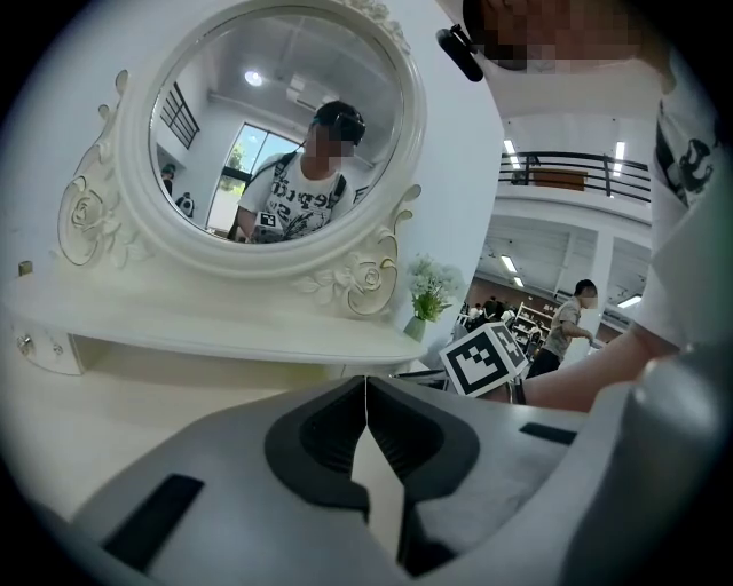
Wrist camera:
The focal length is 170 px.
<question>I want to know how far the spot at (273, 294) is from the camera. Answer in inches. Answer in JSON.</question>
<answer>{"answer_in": 10.5}</answer>
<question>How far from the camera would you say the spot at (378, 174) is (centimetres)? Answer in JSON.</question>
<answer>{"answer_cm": 30.2}</answer>
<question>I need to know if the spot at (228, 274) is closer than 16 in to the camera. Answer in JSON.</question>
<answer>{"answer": true}</answer>
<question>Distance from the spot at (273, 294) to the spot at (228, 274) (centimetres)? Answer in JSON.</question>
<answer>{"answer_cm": 7.7}</answer>
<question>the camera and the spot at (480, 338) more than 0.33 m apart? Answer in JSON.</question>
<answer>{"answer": false}</answer>
